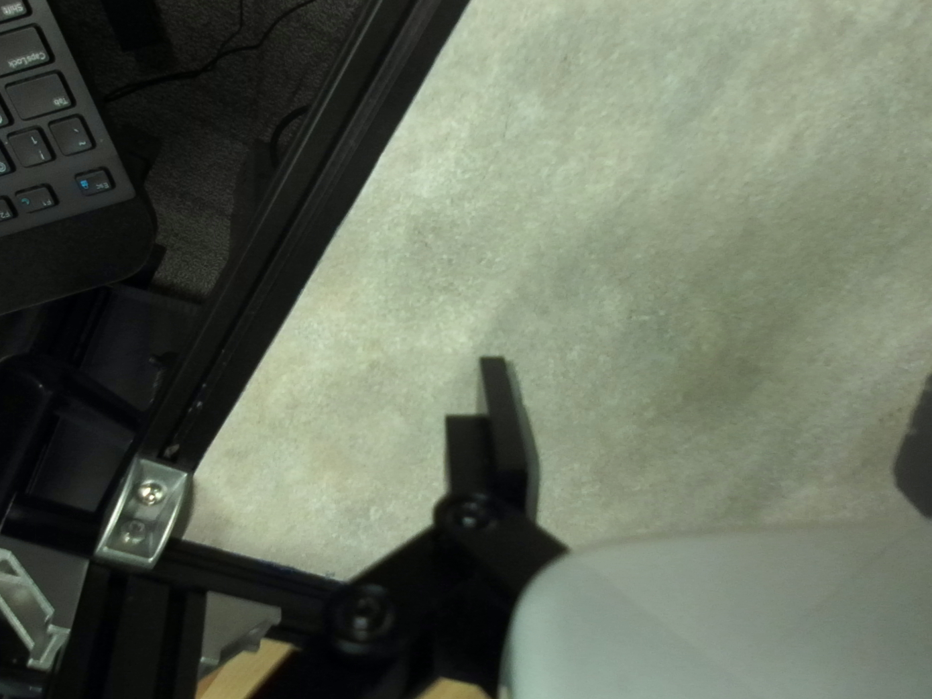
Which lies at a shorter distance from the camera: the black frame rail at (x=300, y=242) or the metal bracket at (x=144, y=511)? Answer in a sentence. The black frame rail at (x=300, y=242) and the metal bracket at (x=144, y=511) differ in depth, and the closer of them is the black frame rail.
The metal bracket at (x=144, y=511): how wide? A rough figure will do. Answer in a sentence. The metal bracket at (x=144, y=511) measures 2 centimetres across.
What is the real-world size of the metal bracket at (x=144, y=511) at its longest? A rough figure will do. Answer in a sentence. In real life, the metal bracket at (x=144, y=511) is about 3 centimetres long.
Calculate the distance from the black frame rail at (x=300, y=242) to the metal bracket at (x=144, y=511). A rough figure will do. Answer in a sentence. The black frame rail at (x=300, y=242) and the metal bracket at (x=144, y=511) sit about 11 centimetres from each other.
